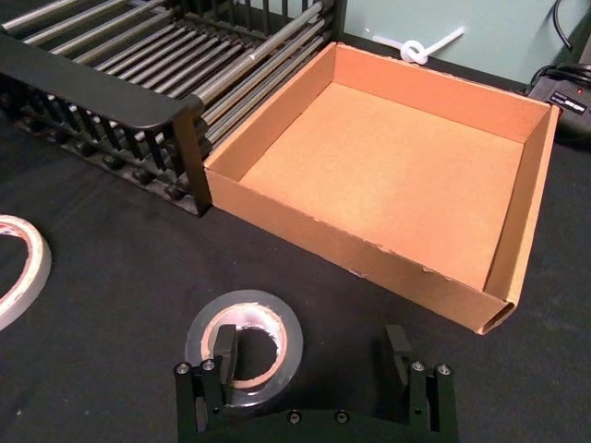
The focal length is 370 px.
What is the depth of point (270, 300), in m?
0.200
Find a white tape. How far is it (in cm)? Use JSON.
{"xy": [15, 302], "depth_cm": 21.2}
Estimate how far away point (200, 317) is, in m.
0.202
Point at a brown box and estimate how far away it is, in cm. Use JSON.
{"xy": [399, 170], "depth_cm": 29.3}
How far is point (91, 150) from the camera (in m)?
0.297
